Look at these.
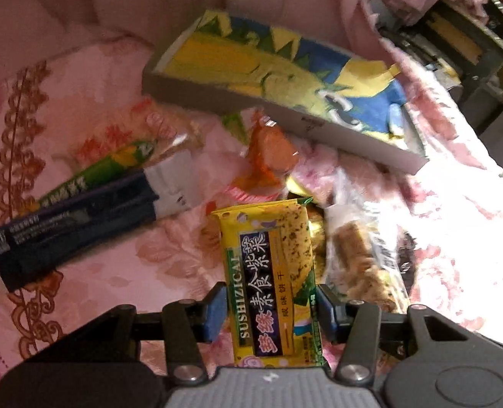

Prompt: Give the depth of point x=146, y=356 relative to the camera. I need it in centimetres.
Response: 15.0cm

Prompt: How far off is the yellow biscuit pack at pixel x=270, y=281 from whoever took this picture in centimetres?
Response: 12.7cm

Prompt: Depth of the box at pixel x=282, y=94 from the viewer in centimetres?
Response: 34.8cm

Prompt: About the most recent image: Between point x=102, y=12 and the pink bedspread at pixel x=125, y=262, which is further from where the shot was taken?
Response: Point x=102, y=12

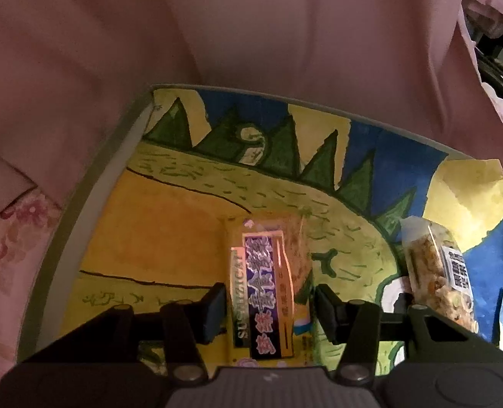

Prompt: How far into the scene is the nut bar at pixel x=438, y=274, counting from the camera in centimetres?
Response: 14.8cm

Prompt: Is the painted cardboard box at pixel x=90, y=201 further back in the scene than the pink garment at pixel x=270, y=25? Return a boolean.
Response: False

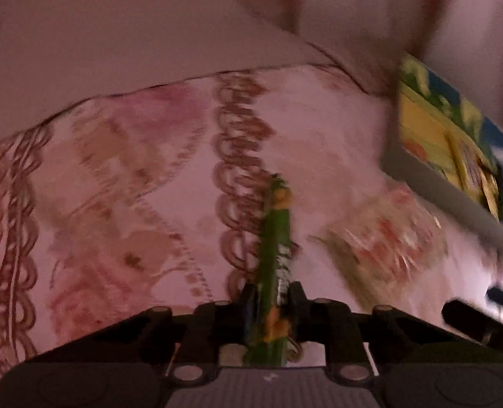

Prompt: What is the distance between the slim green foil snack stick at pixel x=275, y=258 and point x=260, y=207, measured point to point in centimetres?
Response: 4.7cm

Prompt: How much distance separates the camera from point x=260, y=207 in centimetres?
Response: 18.9cm

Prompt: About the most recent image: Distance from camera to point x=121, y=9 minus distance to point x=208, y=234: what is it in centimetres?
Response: 4.4cm

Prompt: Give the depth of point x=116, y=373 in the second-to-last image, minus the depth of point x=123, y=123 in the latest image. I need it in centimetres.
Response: -12.3cm

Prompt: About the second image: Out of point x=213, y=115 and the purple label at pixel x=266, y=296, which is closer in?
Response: The purple label at pixel x=266, y=296

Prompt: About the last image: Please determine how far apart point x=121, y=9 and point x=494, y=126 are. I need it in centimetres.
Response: 56.8cm

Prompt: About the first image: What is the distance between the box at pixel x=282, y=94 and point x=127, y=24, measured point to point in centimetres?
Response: 27.2cm

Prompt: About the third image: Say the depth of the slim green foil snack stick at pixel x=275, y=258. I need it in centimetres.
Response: 15.0cm

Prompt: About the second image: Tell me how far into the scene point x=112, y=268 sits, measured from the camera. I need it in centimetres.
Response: 17.0cm

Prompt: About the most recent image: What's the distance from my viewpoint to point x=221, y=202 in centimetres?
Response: 18.3cm

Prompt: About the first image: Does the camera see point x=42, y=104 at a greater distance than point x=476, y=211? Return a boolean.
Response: False

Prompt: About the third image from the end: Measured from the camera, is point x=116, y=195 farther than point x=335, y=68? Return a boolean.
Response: False

